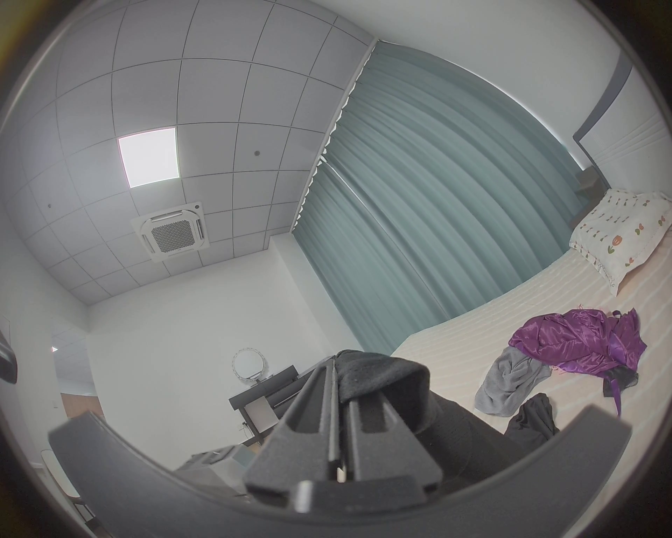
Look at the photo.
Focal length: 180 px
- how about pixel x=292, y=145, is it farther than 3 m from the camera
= No
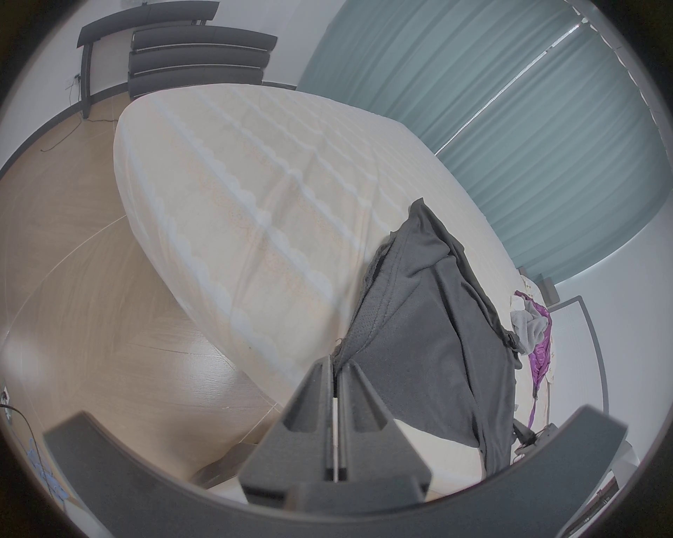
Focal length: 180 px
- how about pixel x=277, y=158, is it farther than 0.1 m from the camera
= Yes
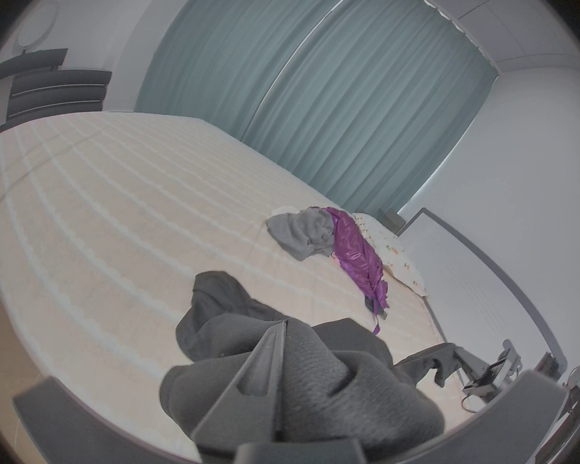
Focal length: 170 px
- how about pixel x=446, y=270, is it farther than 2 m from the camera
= No
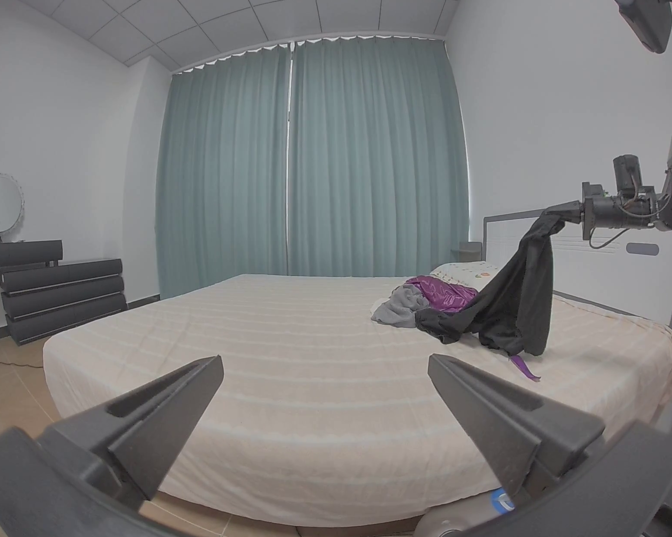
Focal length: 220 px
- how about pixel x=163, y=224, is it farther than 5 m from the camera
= No
